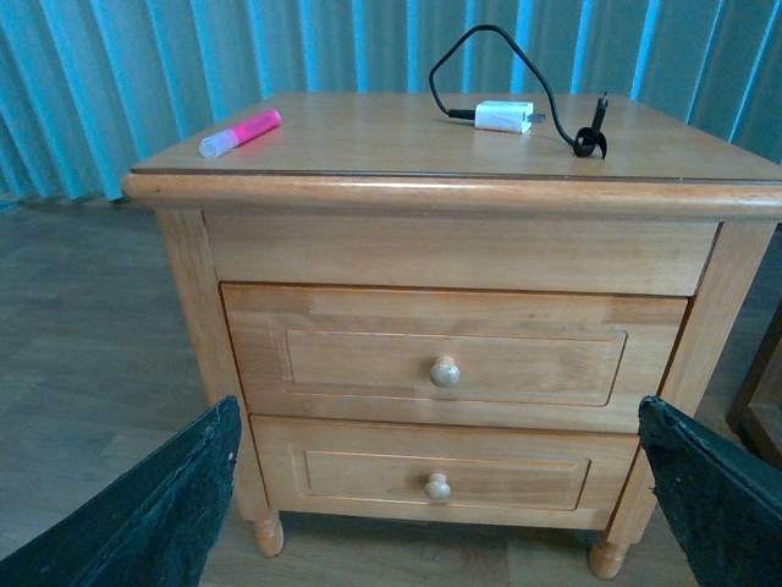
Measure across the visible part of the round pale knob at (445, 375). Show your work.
True size ≈ 2.5 cm
Endpoints: (445, 356), (445, 387)
Size in pixels = 387 − 356 = 31 px
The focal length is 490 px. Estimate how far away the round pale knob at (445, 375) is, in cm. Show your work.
Distance = focal length × true size / size in pixels = 490 × 2.5 / 31 = 39.5 cm
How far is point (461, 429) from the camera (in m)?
0.452
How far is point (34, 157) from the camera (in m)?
1.601
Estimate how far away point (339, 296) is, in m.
0.385
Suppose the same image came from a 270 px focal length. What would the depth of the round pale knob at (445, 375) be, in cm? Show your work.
Distance = focal length × true size / size in pixels = 270 × 2.5 / 31 = 21.8 cm
